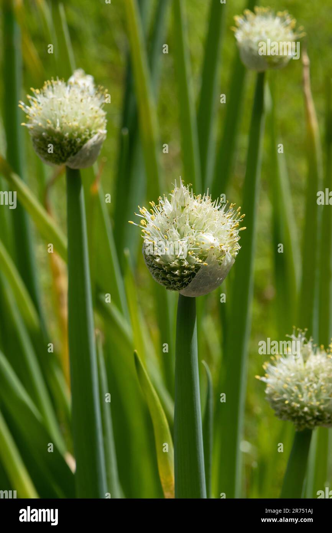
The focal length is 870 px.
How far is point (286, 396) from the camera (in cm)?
38.8
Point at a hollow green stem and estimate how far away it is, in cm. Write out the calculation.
Location: (240, 312)
Edge pixels: (227, 494), (262, 72)
Span in pixels = √((262 − 227)² + (494 − 72)²) = 423 px
Physical span ≈ 24.1 cm
Distance = focal length × physical span ÷ span in pixels = 870 × 24.1 ÷ 423 = 49.6 cm
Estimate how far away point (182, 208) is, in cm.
33.8
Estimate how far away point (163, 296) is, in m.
0.547
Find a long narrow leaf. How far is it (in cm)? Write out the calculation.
Location: (158, 431)
Edge pixels: (135, 351), (173, 496)
Span in pixels = √((173 − 135)² + (496 − 351)²) = 150 px
Physical span ≈ 6.9 cm
Distance = focal length × physical span ÷ span in pixels = 870 × 6.9 ÷ 150 = 40.0 cm
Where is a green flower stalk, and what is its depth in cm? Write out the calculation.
Location: (77, 150)
Edge pixels: (64, 83), (93, 495)
Span in pixels = √((93 − 64)² + (495 − 83)²) = 413 px
Physical span ≈ 19.3 cm
Distance = focal length × physical span ÷ span in pixels = 870 × 19.3 ÷ 413 = 40.7 cm
